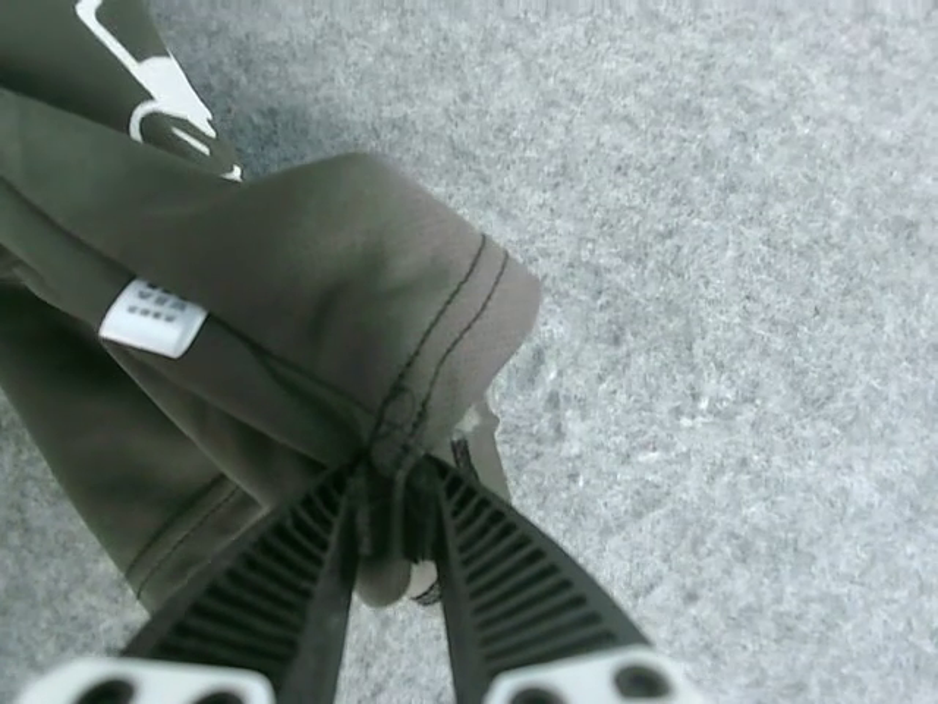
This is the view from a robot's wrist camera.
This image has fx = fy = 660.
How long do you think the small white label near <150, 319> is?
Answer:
It comes to about 0.02 m.
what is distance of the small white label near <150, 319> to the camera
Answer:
The depth is 0.14 m.
